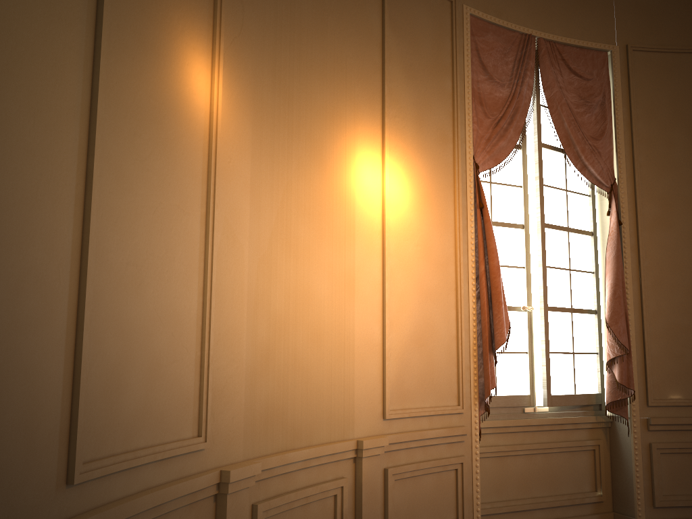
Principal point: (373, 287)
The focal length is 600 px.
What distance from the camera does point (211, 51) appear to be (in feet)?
7.65

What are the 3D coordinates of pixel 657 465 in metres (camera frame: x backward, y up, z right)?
(-4.31, -1.28, 2.04)

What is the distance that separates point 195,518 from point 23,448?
2.98 ft

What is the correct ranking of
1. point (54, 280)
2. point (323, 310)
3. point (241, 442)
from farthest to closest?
point (323, 310)
point (241, 442)
point (54, 280)

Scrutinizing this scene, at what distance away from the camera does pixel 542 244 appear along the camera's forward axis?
4399mm

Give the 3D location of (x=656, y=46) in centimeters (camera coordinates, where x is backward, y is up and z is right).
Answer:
(-476, 191, 225)

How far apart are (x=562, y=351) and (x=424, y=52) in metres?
2.32

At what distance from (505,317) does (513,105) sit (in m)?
1.53

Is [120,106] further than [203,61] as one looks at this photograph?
No

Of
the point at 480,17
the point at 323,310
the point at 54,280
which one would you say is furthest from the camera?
the point at 480,17

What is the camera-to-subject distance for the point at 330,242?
3083 millimetres

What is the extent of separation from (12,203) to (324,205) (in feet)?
6.06

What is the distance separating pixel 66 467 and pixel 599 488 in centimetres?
400

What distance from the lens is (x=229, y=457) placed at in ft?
7.61

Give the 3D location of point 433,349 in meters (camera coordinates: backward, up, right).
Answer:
(-3.68, -0.38, 0.37)

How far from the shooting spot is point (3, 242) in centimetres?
128

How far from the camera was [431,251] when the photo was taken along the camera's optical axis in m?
3.75

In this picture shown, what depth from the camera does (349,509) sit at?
305 cm

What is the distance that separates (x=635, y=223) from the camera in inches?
180

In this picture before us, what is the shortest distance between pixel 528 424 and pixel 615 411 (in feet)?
2.36

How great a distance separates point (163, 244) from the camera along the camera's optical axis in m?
1.99

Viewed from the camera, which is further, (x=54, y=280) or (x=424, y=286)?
(x=424, y=286)

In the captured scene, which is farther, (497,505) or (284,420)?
(497,505)
